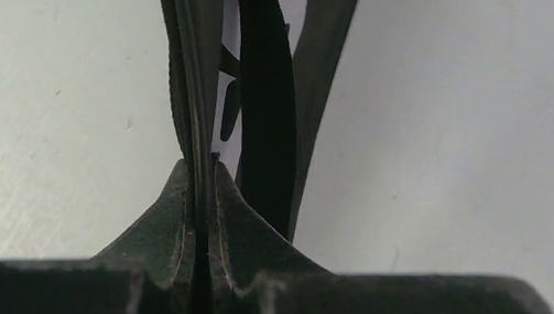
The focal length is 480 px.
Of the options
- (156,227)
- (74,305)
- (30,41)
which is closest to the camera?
(74,305)

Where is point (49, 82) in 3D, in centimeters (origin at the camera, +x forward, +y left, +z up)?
(22.3, 11.4, 3.7)

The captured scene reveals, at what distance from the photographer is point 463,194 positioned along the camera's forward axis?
311mm

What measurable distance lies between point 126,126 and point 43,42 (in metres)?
0.059

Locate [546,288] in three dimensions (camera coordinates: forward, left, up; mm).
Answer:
(345, -173, -84)

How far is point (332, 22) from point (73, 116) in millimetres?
146

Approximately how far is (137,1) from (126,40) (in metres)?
0.020

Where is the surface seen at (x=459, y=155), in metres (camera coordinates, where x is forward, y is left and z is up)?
(0.304, -0.108, 0.002)

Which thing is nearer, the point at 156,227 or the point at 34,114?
the point at 156,227

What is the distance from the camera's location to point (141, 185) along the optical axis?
0.816 ft

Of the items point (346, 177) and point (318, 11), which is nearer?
point (318, 11)

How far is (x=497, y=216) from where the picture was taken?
32.1 cm

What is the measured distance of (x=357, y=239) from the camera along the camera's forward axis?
295 mm

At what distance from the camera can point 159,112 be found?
0.243 metres

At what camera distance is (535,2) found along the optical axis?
297 millimetres

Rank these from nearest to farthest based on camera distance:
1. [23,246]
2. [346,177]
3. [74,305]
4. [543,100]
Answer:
[74,305] → [23,246] → [346,177] → [543,100]

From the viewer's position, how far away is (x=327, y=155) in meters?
0.278

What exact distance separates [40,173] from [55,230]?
0.032 m

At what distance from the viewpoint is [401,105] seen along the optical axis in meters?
0.285

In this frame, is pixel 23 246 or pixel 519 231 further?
pixel 519 231

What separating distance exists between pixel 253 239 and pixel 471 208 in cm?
25.8

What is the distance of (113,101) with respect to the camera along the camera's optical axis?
0.235 metres
